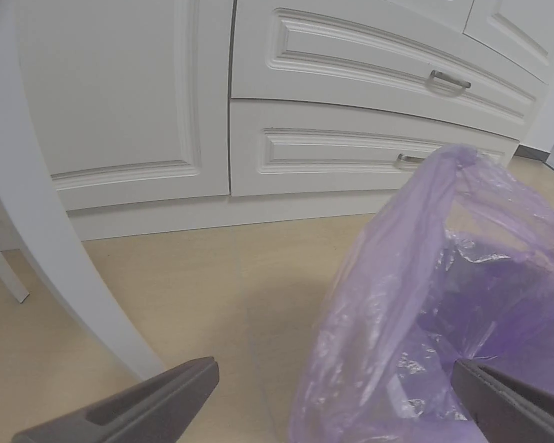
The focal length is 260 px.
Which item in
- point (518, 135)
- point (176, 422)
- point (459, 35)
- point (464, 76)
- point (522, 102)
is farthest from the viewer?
point (518, 135)

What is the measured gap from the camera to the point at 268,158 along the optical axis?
0.46 meters

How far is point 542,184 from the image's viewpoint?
3.278 ft

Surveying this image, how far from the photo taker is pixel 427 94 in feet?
1.36

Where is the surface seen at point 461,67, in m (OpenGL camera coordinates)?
(0.341, 0.311, -0.380)

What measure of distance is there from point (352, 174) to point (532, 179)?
1392 millimetres

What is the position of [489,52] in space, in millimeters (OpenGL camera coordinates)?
(409, 358, -359)

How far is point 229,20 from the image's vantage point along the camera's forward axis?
0.30 metres

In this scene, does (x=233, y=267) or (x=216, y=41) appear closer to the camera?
(x=216, y=41)

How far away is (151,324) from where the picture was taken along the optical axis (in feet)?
1.24

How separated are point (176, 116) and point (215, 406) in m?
0.41

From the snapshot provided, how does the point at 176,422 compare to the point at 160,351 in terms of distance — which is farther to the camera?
the point at 160,351

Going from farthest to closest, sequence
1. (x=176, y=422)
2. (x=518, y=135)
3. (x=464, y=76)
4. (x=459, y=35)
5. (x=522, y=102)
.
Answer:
1. (x=518, y=135)
2. (x=522, y=102)
3. (x=464, y=76)
4. (x=459, y=35)
5. (x=176, y=422)

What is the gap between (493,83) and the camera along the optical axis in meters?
0.40

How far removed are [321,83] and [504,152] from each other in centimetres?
59.7

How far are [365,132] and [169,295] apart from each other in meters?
0.45

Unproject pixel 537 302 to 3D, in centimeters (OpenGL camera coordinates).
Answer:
(24.5, -7.7, -16.1)

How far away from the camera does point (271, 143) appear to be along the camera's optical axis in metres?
0.44

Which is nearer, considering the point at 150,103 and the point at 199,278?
the point at 150,103

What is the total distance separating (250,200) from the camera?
520 mm

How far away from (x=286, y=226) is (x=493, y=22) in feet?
2.02

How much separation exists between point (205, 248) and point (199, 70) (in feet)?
1.01

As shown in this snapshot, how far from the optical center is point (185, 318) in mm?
390
